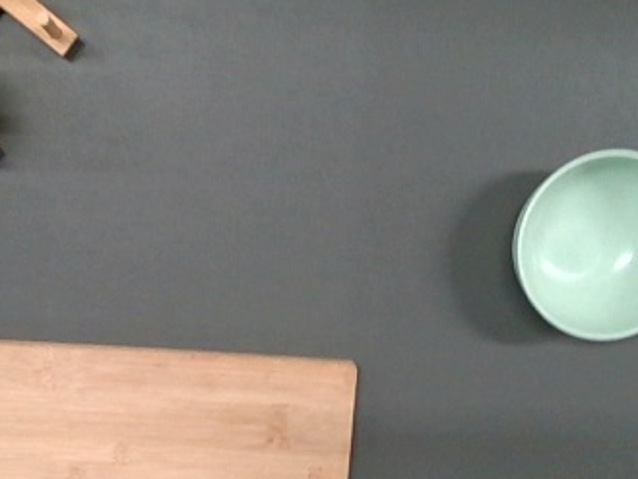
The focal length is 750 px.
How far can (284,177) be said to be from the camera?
58.4cm

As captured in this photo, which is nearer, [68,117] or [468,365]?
[68,117]

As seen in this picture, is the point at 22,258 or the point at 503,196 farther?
the point at 503,196

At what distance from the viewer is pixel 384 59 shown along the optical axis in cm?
59.0

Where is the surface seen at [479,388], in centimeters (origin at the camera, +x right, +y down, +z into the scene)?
(12.8, 12.1, 60.9)

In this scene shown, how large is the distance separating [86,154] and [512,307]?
35.2 centimetres

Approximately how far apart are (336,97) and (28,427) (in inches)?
13.70

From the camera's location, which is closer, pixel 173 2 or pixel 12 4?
pixel 12 4

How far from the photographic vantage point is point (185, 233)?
22.68 inches

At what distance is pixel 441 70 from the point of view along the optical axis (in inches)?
23.44

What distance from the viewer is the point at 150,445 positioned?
1.863ft

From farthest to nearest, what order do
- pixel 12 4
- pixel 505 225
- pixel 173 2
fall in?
pixel 505 225 → pixel 173 2 → pixel 12 4

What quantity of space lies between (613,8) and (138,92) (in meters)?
0.362

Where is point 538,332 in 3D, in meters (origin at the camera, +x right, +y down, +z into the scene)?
(0.173, 0.076, 0.613)

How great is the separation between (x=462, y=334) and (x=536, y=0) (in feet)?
0.842

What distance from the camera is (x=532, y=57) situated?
604 millimetres

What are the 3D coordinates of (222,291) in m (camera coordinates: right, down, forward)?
(-0.076, 0.041, 0.581)

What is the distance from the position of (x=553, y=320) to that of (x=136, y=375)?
316 millimetres

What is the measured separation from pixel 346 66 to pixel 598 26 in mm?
193

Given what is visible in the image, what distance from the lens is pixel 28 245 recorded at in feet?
1.842

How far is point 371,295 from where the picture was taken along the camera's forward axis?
0.596 meters

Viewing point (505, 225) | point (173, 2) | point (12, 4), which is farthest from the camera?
point (505, 225)

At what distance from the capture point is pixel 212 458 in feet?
1.882
